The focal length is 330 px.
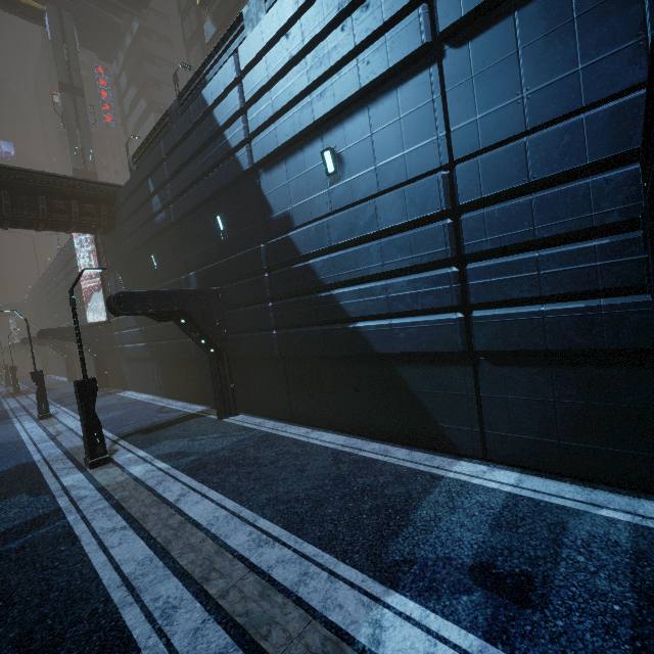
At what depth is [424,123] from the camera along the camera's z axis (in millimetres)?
6691

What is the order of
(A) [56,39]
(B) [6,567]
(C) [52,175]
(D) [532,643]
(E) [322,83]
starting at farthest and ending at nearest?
1. (A) [56,39]
2. (C) [52,175]
3. (E) [322,83]
4. (B) [6,567]
5. (D) [532,643]

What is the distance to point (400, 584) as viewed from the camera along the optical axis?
13.4 ft

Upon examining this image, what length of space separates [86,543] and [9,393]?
113ft

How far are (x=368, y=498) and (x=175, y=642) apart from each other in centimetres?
340

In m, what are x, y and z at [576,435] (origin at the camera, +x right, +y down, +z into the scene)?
(4.28, 1.86, 5.60)

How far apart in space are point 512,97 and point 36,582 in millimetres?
10923

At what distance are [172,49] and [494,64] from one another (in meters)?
54.1

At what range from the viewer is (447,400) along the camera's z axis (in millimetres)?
7094

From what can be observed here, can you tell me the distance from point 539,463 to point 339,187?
7423 mm

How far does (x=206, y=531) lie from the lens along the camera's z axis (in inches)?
224

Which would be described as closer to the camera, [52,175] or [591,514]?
[591,514]

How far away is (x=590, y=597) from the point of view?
3580mm

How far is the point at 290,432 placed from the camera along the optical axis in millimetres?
9938

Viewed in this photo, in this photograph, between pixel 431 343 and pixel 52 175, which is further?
pixel 52 175

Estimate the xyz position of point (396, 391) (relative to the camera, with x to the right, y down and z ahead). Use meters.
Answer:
(1.70, 1.57, 7.93)

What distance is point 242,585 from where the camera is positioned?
14.3ft

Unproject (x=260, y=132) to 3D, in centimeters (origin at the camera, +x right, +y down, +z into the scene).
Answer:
(-204, -594, 998)

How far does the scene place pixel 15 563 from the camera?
5.47 meters

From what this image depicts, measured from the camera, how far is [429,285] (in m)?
6.82

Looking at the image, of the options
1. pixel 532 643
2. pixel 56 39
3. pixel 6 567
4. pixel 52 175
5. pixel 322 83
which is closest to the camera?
pixel 532 643

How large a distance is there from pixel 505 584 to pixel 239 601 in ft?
10.6

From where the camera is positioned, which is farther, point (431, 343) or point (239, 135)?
point (239, 135)
